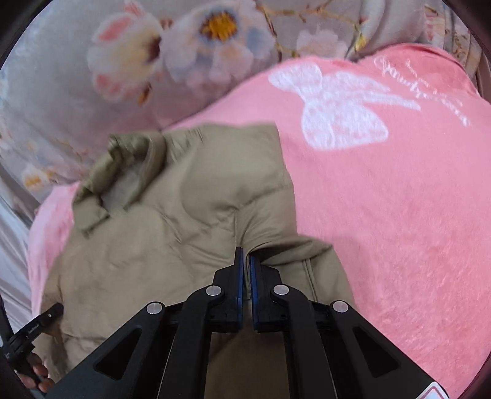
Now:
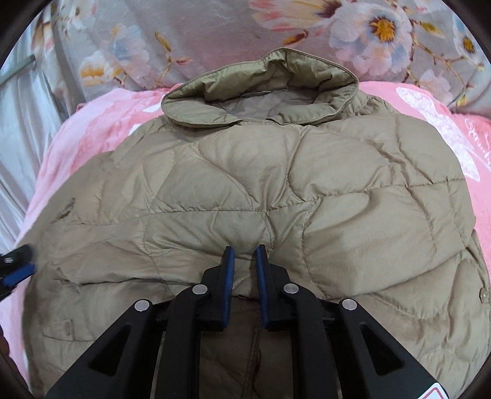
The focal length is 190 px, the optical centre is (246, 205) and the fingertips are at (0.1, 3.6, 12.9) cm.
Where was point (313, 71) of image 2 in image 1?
[127, 148]
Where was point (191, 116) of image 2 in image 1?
[83, 222]
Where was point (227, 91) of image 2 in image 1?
[102, 183]
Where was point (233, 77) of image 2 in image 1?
[96, 174]
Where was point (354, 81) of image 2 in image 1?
[149, 143]
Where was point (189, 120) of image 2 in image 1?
[82, 226]
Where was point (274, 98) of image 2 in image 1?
[131, 173]
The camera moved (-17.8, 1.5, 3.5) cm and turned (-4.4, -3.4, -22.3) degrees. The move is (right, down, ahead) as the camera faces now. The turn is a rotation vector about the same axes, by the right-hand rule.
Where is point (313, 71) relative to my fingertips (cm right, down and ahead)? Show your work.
Same point in image 1: (127, 148)
Lens distortion: too large to triangulate
Depth ≈ 17.2 cm
Right of the camera ≈ 7.8 cm
Down from the camera ≈ -15.9 cm
Offset = (right, down, depth) − fingertips = (7.8, -15.9, 17.2) − (0.1, 3.6, 12.9) = (7.7, -19.5, 4.3) cm
Between the fingers? no
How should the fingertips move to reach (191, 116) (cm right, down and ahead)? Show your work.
Same point in image 1: (83, 222)
Lens distortion: too large to triangulate
Depth ≈ 20.7 cm
Right of the camera ≈ -6.7 cm
Down from the camera ≈ -10.9 cm
Offset = (right, down, depth) − fingertips = (-6.7, -10.9, 20.7) − (0.1, 3.6, 12.9) = (-6.8, -14.5, 7.8) cm
Between the fingers? no
